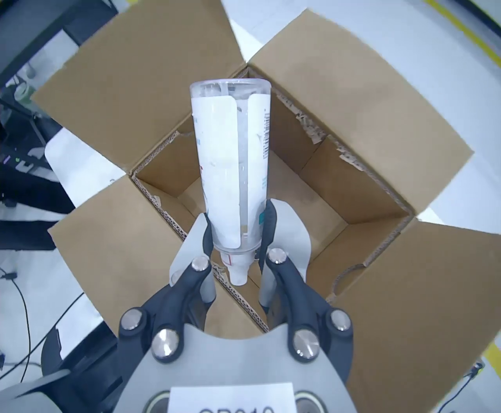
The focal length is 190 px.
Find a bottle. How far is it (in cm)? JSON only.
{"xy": [230, 164], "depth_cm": 9.1}
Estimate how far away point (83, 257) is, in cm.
22.0
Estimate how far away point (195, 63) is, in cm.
24.8
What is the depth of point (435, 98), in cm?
112.8
